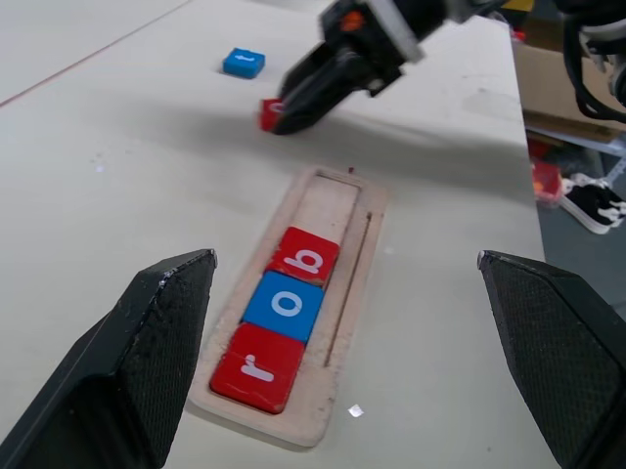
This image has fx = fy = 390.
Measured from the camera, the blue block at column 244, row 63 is 33.2cm away.
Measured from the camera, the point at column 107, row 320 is 6.5cm away.
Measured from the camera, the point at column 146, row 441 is 6.4cm away.
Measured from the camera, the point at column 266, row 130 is 28.7cm away.
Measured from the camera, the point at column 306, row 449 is 14.7cm away.
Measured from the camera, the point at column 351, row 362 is 17.6cm away.
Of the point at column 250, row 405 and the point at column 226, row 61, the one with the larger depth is the point at column 226, row 61.
